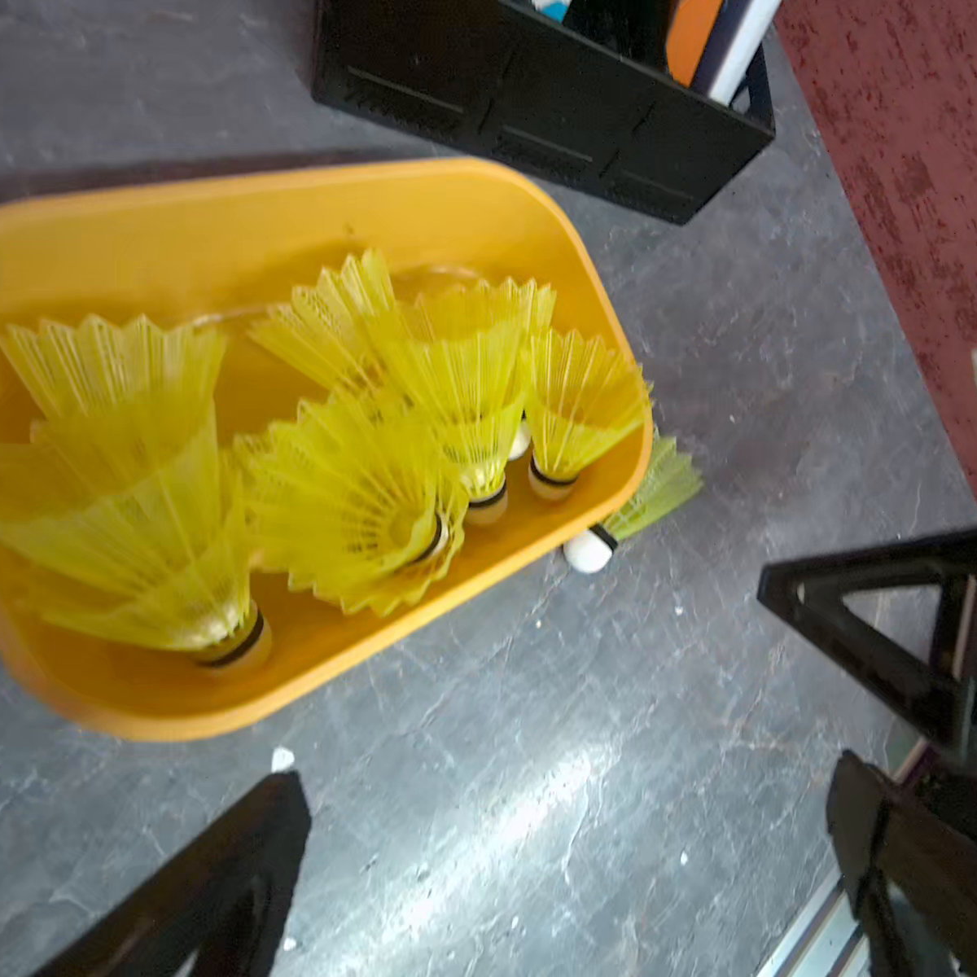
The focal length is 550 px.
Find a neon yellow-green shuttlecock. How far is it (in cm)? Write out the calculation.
Location: (313, 330)
Edge pixels: (300, 371), (391, 281)
Apparent size = √((391 - 300)² + (371 - 281)²) = 128 px
Actual size ≈ 5.2 cm
Distance = focal length × actual size / apparent size = 550 × 5.2 / 128 = 22.3 cm
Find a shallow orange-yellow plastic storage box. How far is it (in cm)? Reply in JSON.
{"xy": [177, 252], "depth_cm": 20.4}
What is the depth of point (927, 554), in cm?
17.7
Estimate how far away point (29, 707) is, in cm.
19.2
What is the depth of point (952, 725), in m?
0.162
